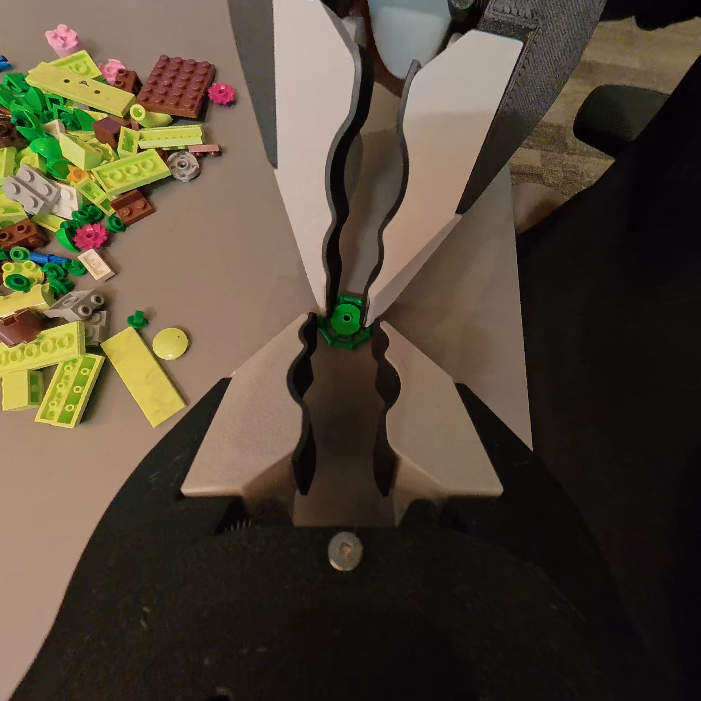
Input: i need the depth for the lime flat tile at (142, 375)
Tell me briefly.
Output: The depth of the lime flat tile at (142, 375) is 137 millimetres.
Input: i need the depth for the brown studded plate at (176, 85)
Tell me briefly.
Output: The depth of the brown studded plate at (176, 85) is 166 millimetres.
Input: i need the depth for the lime dome at (171, 343)
Tell me briefly.
Output: The depth of the lime dome at (171, 343) is 141 millimetres.
Input: i need the depth for the table at (235, 288)
Tell me briefly.
Output: The depth of the table at (235, 288) is 154 millimetres.
Input: i need the depth for the surface at (373, 448)
Tell me briefly.
Output: The depth of the surface at (373, 448) is 141 millimetres.
Input: i need the depth for the surface at (386, 433)
Tell me briefly.
Output: The depth of the surface at (386, 433) is 76 millimetres.
